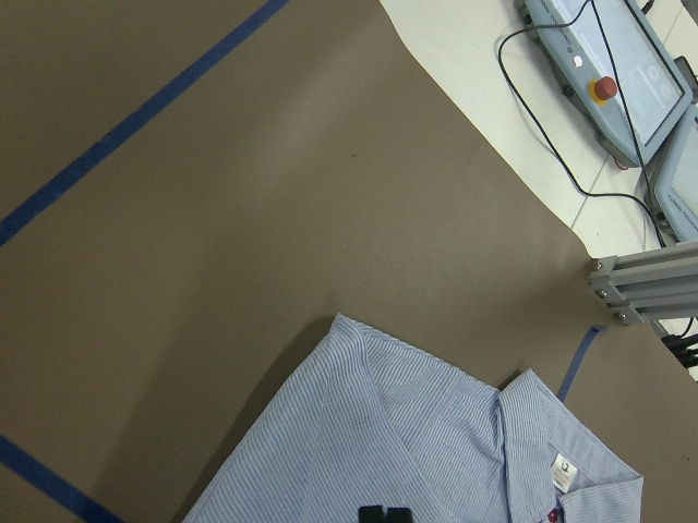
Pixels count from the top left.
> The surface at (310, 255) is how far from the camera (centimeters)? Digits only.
36.3
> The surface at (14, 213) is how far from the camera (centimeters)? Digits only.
28.3
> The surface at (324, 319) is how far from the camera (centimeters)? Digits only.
35.9
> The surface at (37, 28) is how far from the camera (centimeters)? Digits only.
30.5
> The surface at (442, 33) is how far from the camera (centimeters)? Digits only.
61.1
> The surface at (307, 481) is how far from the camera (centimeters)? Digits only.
33.1
